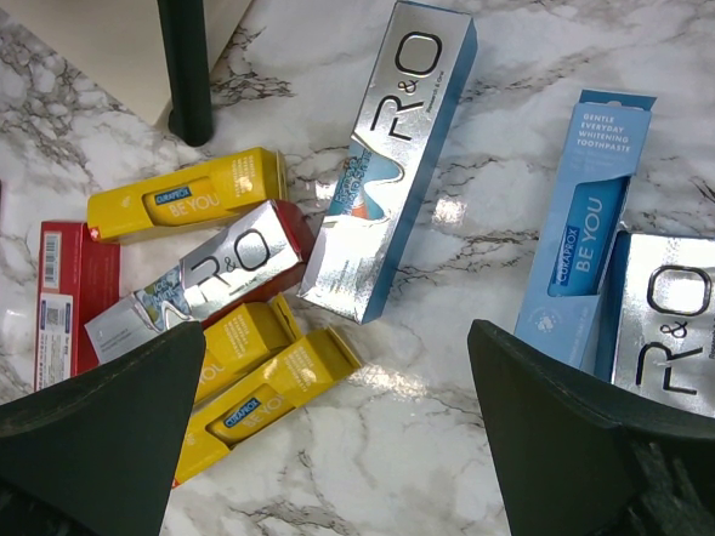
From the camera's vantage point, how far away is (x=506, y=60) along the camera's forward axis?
29.2 cm

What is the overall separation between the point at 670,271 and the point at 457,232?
118 millimetres

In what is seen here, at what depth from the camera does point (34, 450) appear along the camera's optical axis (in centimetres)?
7.0

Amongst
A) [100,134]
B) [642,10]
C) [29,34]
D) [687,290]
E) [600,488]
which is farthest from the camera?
[29,34]

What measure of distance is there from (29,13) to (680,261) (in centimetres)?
50.7

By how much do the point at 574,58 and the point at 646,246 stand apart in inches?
4.81

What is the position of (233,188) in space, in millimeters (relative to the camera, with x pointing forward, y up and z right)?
(319, 53, -83)

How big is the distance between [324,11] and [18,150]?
0.323 m

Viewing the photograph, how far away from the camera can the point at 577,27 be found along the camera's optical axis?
27.8 cm

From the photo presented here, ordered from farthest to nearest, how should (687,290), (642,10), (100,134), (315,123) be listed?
1. (100,134)
2. (315,123)
3. (642,10)
4. (687,290)

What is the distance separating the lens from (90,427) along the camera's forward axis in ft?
0.277

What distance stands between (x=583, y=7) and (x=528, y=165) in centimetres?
9.5

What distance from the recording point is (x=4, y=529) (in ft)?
0.213

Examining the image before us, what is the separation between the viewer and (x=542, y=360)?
107 mm

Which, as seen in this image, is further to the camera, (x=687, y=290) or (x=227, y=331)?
(x=227, y=331)

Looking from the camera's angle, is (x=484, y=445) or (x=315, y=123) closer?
(x=484, y=445)

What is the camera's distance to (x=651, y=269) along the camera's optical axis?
9.11 inches

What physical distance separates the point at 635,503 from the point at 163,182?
343 millimetres

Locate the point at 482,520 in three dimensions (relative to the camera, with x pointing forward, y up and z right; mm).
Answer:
(299, -160, 79)

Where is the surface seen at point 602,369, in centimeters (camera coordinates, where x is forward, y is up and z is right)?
(25.6, -5.4, 13.2)

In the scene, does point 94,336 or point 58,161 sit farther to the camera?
point 58,161

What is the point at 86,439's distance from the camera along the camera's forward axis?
83 mm

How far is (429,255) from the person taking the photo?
309mm
